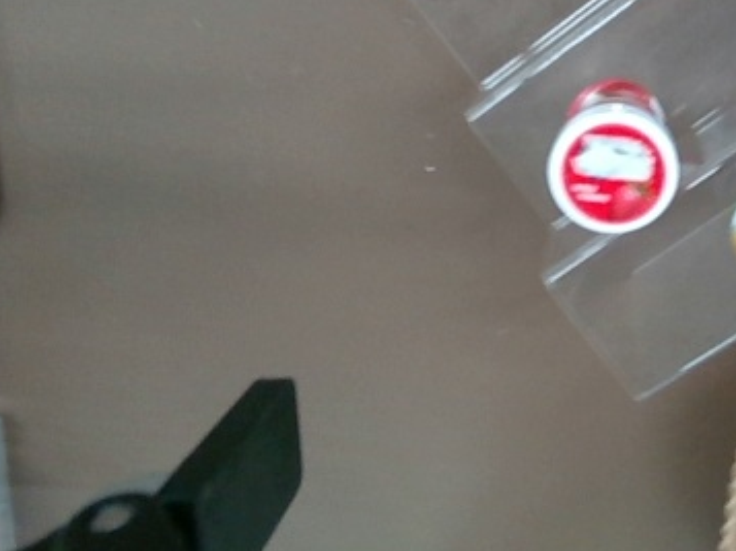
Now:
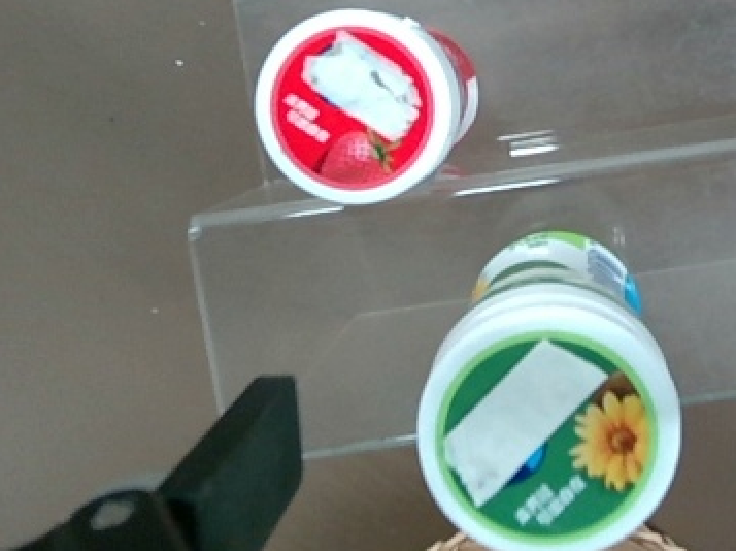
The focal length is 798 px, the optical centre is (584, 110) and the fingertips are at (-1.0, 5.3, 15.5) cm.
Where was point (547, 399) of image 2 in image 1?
out of view
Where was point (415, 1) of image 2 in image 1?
[586, 66]
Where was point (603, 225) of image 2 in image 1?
out of view
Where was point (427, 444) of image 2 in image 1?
out of view
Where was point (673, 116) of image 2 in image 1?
out of view
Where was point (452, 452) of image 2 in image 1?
out of view
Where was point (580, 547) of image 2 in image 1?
out of view
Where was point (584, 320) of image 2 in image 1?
out of view
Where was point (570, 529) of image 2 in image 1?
out of view
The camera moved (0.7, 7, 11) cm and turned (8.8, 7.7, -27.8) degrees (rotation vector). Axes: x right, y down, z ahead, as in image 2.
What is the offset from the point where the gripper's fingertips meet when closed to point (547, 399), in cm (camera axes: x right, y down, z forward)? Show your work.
Same point in image 1: out of view, so can't triangulate
Depth by eye ≈ 16.0 cm
Right of the camera = (x - centre x) × depth / focal length = (547 - 584) × 16.0 / 798 = -0.7 cm
Down from the camera = (y - centre y) × depth / focal length = (399 - 110) × 16.0 / 798 = 5.8 cm
Offset = (right, down, depth) - fingertips = (-0.7, 5.8, 16.0) - (-1.0, 5.3, 15.5) = (0.3, 0.5, 0.5) cm
Between the fingers? yes
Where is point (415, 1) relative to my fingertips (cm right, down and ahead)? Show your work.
Same point in image 1: (586, 66)
Lens distortion: small
Corrected for the turn = (586, 66) rotated by (-8.8, -7.7, 27.8) degrees = (473, 165)
Shift in y = 165 - 1 = 164 px
Pixels from centre = 165 - 110 = 55 px
Depth = (focal length × move down - pixels from centre × move ahead) / shift = (798 × 7 - 55 × 11) / 164 = (5586 - 605) / 164 = 4981 / 164 = 30.4 cm
Right of the camera = (x - centre x) × depth / focal length = (415 - 584) × 30.4 / 798 = -6.4 cm
Down from the camera = (y - centre y) × depth / focal length = (1 - 110) × 30.4 / 798 = -4.2 cm
Offset = (right, down, depth) - fingertips = (-6.4, -4.2, 30.4) - (-1.0, 5.3, 15.5) = (-5.4, -9.5, 14.9) cm
Between the fingers? no
